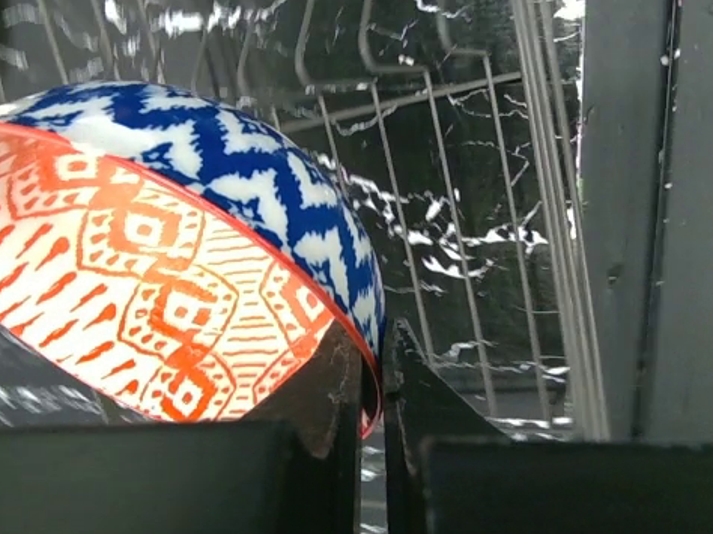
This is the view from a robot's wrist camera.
### Camera-wise, the patterned bowl at (160, 271) or the point at (483, 211), which is closer?
patterned bowl at (160, 271)

### How much extra distance from the camera does the point at (439, 166) have compared with the point at (188, 167)? Give it in inches.
8.8

### Camera-to-point at (224, 250) range? Give it in inches.
6.6

### Taking depth into account, what's the distance between the patterned bowl at (160, 271) and the point at (625, 199)? Give it in inches.
9.0

### So how far away from us is the point at (697, 351) in this picture? Give it in inches.
11.7

